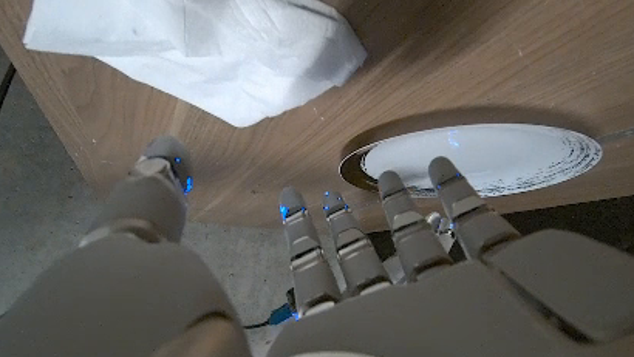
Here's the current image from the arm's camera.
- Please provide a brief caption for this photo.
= Robotic hand above a wooden tabletop
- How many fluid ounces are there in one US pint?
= There are 16 US fluid ounces in one US pint.
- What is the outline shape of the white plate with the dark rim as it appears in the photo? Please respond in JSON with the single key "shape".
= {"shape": "oval"}
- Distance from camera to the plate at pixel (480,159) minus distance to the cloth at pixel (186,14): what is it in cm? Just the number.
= 20.5
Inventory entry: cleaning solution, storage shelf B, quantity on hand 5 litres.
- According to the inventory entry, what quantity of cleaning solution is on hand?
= The inventory entry lists 5 litres of cleaning solution on hand.
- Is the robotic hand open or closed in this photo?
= Open
